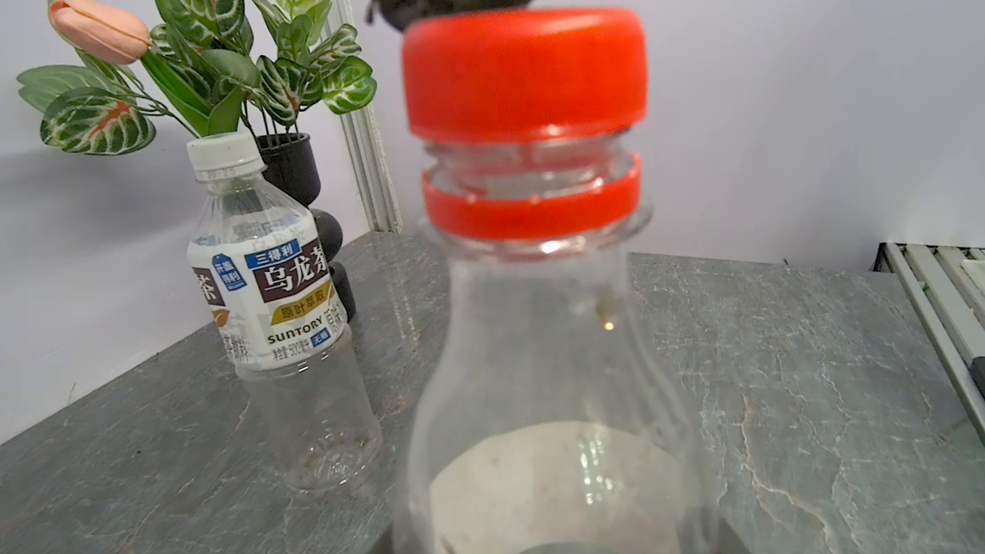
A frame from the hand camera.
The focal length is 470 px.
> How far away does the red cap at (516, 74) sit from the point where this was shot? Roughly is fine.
6 centimeters.
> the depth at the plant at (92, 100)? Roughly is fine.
37 centimeters.
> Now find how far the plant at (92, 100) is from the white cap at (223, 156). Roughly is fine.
25 centimeters.
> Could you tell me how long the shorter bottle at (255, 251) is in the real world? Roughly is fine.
21 centimeters.
